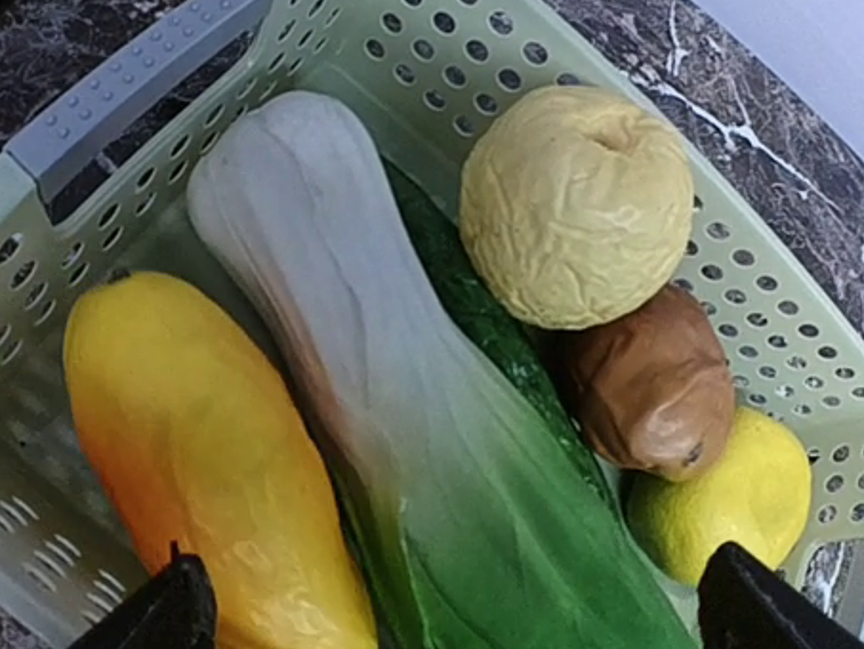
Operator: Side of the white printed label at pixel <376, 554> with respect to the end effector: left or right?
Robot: This photo doesn't show any white printed label.
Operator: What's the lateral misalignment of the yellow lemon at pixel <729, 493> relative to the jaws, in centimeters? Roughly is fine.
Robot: right: 10cm
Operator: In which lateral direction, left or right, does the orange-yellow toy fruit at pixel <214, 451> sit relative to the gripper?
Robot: left
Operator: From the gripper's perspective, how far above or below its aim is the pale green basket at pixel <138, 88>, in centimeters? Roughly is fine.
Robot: up: 6cm
